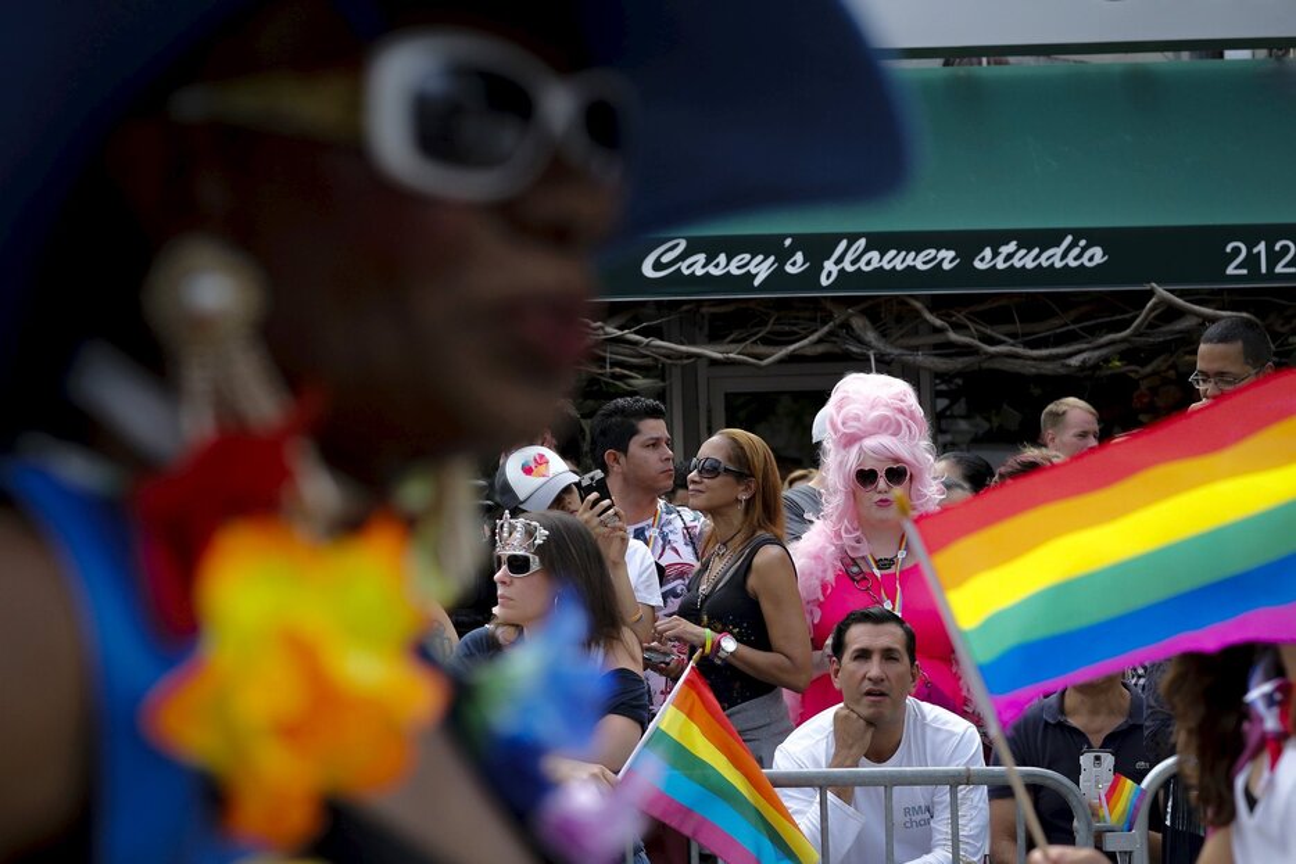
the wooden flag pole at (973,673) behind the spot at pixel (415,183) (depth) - 1.27 m
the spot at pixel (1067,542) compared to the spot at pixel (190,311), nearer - the spot at pixel (190,311)
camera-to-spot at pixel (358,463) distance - 2.88 m
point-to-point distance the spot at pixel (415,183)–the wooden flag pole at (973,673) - 1.61 m
